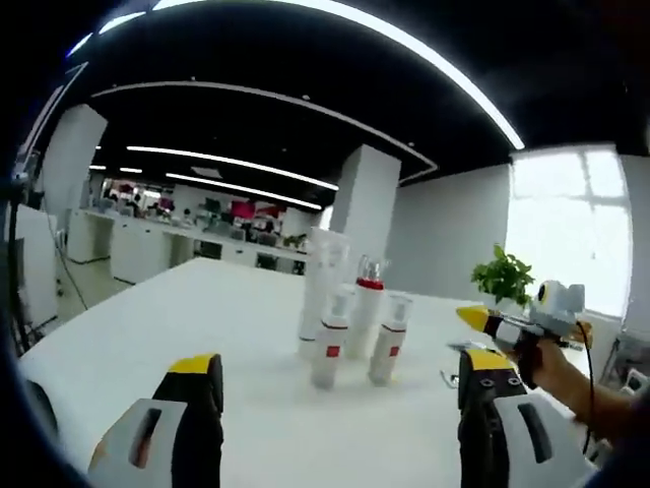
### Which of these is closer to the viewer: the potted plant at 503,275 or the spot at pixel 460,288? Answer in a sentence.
Between the potted plant at 503,275 and the spot at pixel 460,288, the one closer to the camera is the potted plant at 503,275.

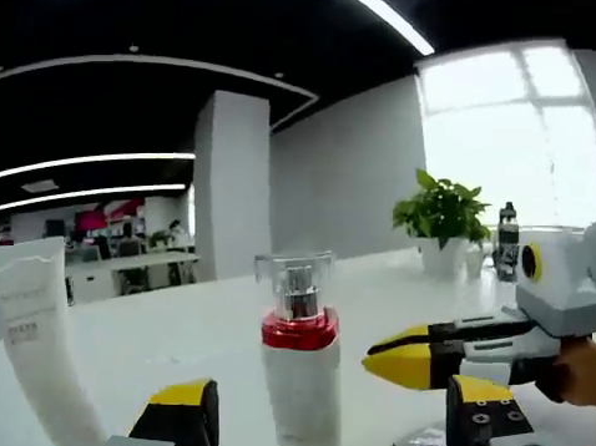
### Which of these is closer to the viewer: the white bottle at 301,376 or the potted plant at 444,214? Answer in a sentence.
Between the white bottle at 301,376 and the potted plant at 444,214, the one closer to the camera is the white bottle.

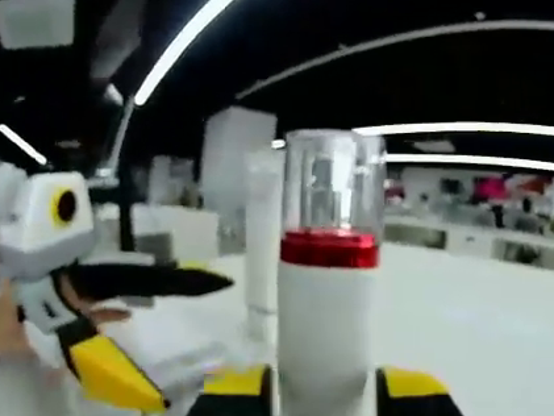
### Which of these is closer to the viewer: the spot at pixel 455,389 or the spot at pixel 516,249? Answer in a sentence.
Between the spot at pixel 455,389 and the spot at pixel 516,249, the one closer to the camera is the spot at pixel 455,389.

